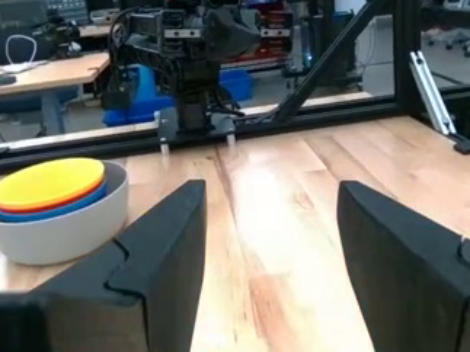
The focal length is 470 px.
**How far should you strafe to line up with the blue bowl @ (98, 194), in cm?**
15.6 cm left

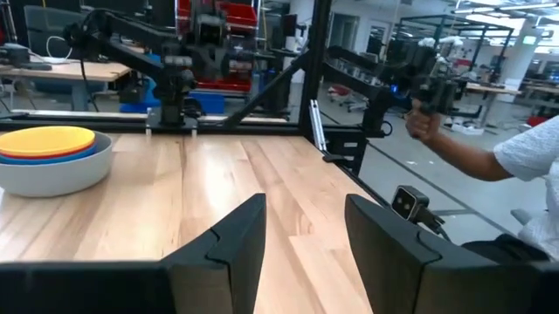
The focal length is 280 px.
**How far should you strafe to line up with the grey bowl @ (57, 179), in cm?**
33.0 cm left

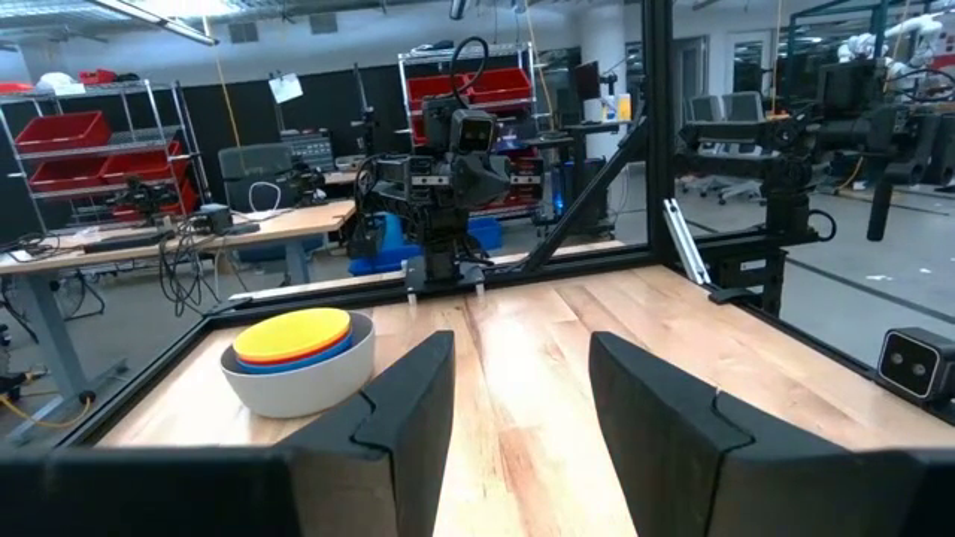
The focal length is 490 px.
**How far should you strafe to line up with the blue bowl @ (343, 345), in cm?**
15.6 cm left

